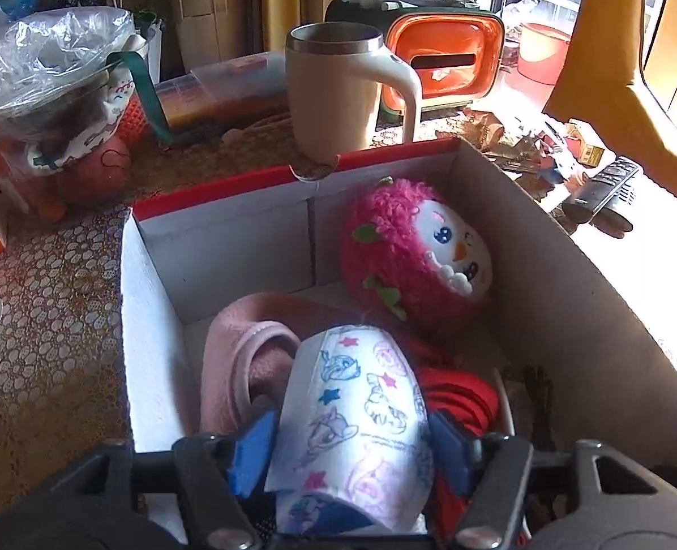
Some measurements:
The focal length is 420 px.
**I'm trying to tell which is farther from the camera, the box near x=579, y=296 or the cartoon-print pack near x=353, y=421.**
box

**The spot at x=460, y=171 and the spot at x=20, y=201: which of them is farther from the lens?**
spot at x=20, y=201

**Is the desk near x=42, y=342 located more distant from the camera compared to the spot at x=378, y=544?**
Yes.

